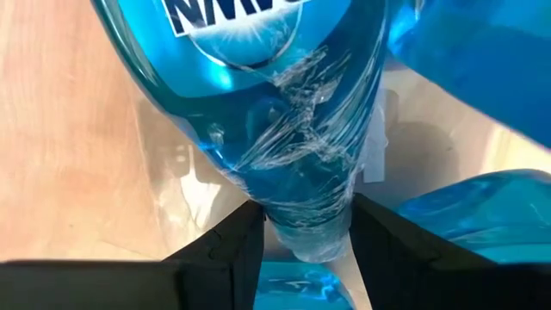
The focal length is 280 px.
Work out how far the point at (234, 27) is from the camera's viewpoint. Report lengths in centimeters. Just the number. 5.9
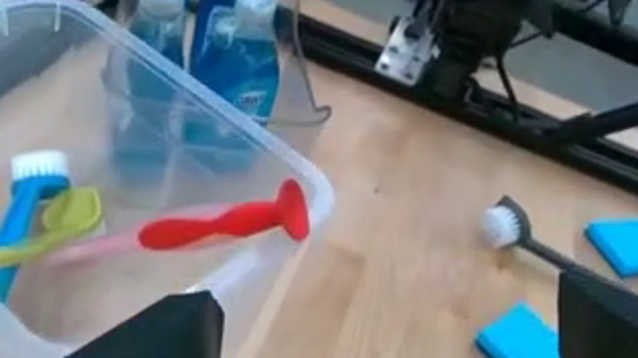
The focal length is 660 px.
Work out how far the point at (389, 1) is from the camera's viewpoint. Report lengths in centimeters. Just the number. 326.4
